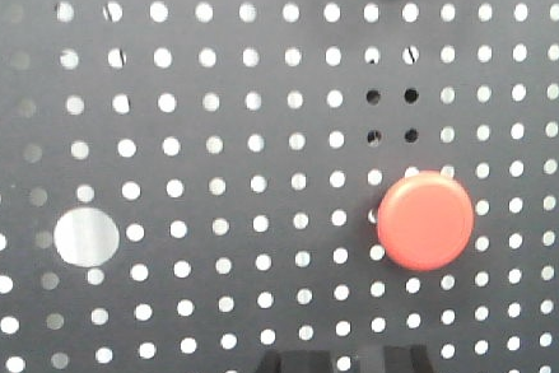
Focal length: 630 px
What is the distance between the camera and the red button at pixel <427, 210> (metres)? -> ~0.25 metres.
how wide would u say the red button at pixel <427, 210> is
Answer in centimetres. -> ~4 centimetres.
